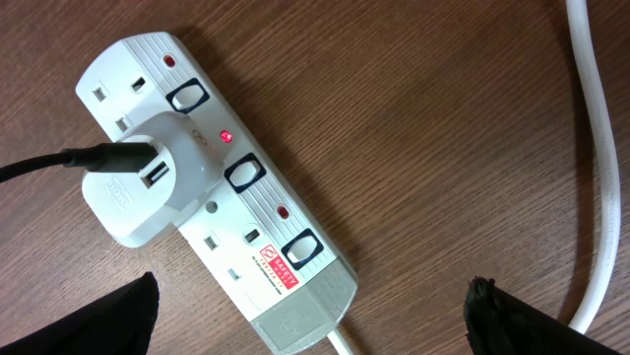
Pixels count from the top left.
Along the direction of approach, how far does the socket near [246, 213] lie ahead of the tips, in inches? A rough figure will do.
approx. 3 inches
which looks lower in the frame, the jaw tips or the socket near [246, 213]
the jaw tips
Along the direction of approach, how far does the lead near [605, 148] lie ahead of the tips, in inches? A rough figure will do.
approx. 4 inches
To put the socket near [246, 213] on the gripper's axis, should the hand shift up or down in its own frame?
down
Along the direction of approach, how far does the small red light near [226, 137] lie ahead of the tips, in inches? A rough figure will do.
approx. 4 inches
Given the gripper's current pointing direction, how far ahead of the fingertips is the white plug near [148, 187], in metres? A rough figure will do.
approx. 0.06 metres
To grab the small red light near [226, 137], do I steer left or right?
left
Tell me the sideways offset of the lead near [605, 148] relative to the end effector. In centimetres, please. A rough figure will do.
16 centimetres right
